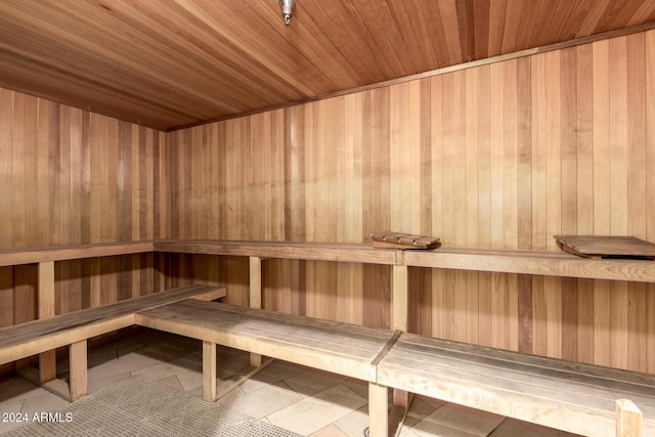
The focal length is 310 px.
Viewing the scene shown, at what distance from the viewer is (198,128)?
327 cm

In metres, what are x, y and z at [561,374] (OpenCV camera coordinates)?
(1.01, 0.67, 1.32)

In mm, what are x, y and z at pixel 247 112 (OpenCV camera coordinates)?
(-761, -1008, 2895)

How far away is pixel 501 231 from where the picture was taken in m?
1.95

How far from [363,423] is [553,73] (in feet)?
7.78

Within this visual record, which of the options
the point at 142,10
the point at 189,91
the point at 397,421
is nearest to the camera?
the point at 142,10

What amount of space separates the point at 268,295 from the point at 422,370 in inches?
68.5

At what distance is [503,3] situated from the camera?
1.46 m

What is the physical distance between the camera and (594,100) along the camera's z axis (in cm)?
174

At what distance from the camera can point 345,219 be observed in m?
2.46

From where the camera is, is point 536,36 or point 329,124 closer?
point 536,36

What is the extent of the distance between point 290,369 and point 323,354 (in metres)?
1.13

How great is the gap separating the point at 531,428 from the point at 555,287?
83 centimetres

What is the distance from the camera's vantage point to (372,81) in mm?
2283

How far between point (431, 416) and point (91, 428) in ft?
6.52

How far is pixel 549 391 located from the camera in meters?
1.18

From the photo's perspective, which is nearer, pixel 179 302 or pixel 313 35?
pixel 313 35

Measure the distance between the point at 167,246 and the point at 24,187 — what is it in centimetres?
112

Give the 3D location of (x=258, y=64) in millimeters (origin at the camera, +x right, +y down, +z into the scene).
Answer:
(-459, -1019, 2029)

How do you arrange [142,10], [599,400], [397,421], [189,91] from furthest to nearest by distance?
[189,91]
[397,421]
[142,10]
[599,400]

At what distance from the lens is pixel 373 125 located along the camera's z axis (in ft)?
7.69

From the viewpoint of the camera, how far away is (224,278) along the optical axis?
308cm

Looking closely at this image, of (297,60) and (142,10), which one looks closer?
(142,10)
